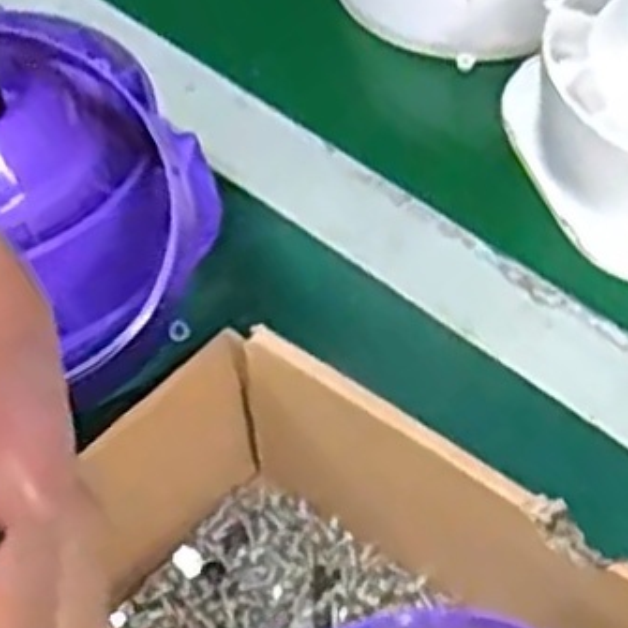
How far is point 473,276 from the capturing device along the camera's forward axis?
0.442 meters

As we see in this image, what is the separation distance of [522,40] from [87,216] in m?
0.209

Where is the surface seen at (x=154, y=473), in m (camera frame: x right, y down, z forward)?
(-0.046, 0.046, 0.354)

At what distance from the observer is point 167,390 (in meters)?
0.340

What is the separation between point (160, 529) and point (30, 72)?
0.169 m

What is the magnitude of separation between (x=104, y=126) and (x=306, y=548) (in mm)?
167

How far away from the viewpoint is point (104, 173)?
1.420 feet

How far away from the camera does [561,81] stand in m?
0.458

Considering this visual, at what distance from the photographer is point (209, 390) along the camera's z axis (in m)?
0.353

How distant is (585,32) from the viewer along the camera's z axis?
466mm

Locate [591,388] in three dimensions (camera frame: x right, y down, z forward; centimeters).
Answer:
(9.4, 2.5, 40.9)

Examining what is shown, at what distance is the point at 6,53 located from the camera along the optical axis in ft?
1.400

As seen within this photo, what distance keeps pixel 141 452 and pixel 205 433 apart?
0.084 ft

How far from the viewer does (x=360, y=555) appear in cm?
37.0

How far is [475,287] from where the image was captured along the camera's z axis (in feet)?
1.438

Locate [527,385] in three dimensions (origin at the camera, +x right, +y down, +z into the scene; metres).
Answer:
(0.074, 0.025, 0.417)
